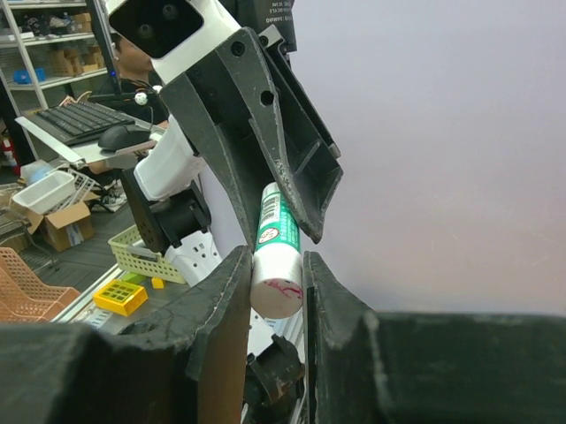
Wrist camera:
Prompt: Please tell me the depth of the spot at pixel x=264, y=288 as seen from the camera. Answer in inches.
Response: 5.1 in

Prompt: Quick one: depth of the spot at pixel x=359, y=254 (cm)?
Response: 77.7 cm

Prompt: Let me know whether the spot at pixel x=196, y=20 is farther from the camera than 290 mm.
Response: No

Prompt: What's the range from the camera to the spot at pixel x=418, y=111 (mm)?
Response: 611 mm

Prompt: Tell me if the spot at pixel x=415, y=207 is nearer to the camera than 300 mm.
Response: No

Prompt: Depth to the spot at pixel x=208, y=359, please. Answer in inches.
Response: 2.9 in

